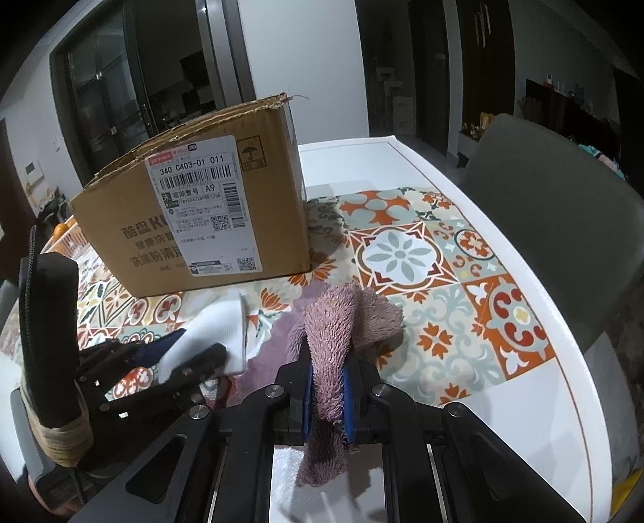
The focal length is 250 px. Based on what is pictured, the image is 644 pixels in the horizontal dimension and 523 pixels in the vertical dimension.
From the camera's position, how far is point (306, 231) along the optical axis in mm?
208

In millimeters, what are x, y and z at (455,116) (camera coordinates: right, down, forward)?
(1271, -1585, 1813)

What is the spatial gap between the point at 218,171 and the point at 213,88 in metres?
1.61

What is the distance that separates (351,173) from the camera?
0.39 metres

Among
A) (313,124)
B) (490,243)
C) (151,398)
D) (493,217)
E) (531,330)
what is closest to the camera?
(151,398)

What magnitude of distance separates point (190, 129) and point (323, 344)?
295 millimetres

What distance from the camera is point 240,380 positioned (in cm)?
16.2

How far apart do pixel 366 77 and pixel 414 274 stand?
4.339 feet

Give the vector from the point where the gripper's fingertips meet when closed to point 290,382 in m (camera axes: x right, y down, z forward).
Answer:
(-0.013, 0.001, -0.047)

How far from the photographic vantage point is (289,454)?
12.5cm

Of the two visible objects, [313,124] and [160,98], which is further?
[160,98]

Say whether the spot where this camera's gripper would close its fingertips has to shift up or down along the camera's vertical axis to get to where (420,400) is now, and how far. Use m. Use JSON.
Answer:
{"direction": "down", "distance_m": 0.044}

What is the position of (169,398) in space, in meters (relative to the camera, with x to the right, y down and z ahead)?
(-0.084, 0.066, 0.103)

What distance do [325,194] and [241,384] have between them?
0.27 m

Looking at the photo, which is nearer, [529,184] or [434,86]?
[529,184]

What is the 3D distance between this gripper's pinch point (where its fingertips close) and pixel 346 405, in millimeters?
57

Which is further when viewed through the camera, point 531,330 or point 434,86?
point 434,86

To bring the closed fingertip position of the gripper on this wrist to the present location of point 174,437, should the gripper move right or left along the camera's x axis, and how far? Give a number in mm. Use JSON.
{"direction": "left", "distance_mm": 45}

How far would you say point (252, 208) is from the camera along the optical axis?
0.573 feet

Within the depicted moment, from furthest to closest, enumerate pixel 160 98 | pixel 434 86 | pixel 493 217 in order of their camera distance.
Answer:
pixel 160 98
pixel 434 86
pixel 493 217

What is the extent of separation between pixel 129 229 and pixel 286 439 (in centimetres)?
21.7

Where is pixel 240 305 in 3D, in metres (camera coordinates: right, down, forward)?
(-0.074, 0.024, 0.208)

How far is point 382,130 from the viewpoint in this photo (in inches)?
117.42

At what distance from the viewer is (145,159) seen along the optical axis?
0.13m

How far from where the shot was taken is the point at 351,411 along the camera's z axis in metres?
0.07

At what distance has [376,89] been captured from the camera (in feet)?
8.68

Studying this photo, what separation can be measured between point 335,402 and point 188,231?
173 mm
